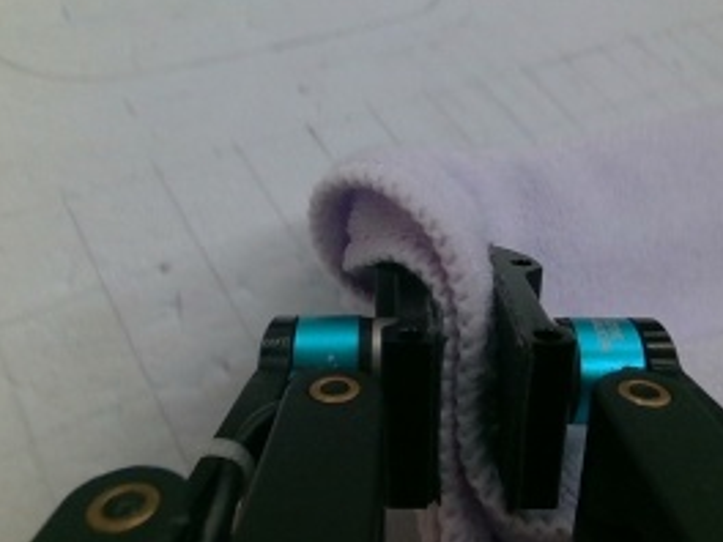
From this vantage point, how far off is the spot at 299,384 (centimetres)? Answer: 7.2 centimetres
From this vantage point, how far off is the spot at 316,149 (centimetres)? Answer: 15.0 centimetres
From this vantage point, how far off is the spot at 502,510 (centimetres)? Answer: 8.4 centimetres
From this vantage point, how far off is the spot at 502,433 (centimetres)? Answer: 8.4 centimetres
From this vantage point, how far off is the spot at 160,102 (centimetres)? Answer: 14.8 centimetres
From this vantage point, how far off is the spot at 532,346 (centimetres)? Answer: 7.4 centimetres
